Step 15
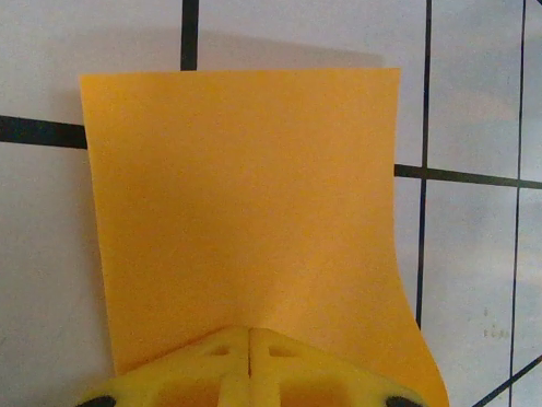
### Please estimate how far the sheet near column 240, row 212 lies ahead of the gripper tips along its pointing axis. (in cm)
Around 1.3 cm to go.

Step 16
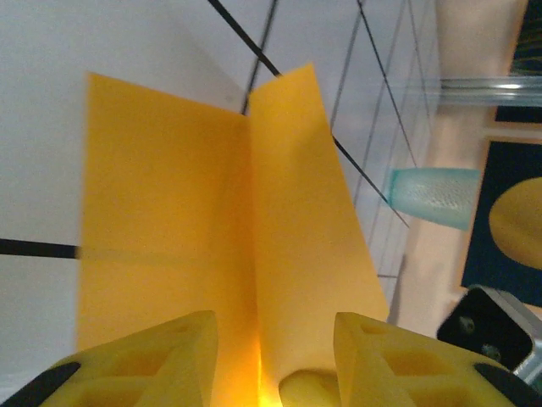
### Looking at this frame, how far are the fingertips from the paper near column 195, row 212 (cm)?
That's about 6.4 cm.

